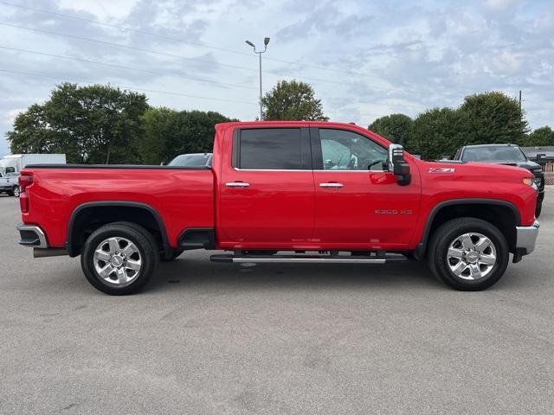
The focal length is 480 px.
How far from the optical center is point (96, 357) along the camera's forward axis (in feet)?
12.1

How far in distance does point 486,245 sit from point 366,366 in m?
2.60

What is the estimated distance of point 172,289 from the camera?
18.6ft

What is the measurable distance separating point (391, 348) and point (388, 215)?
183 centimetres

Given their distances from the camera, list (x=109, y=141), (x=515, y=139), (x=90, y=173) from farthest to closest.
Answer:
(x=109, y=141)
(x=515, y=139)
(x=90, y=173)

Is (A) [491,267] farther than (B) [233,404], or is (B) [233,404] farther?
(A) [491,267]

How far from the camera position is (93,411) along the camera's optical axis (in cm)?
293

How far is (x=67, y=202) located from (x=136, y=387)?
277cm

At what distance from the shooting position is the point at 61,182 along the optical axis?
5.28m

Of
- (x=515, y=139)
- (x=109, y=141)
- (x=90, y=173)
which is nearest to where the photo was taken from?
(x=90, y=173)

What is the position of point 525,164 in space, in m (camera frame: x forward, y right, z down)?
(11.09, 5.75, -0.99)

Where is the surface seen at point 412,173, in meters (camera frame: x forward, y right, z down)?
(5.31, 1.50, -0.38)

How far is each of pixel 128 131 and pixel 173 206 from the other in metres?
53.5

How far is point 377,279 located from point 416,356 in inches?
94.7

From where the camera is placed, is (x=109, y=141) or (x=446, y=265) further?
(x=109, y=141)

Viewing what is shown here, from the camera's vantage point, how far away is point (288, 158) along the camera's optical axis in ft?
17.9

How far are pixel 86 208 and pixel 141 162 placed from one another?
2361 inches

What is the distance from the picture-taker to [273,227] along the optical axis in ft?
17.5

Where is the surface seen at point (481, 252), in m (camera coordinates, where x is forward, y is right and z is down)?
(5.38, 2.30, 0.51)

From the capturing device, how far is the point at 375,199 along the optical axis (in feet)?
17.3

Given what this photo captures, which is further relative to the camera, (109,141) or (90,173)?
(109,141)

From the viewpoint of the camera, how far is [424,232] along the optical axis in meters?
5.35

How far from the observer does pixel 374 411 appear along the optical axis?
290 centimetres
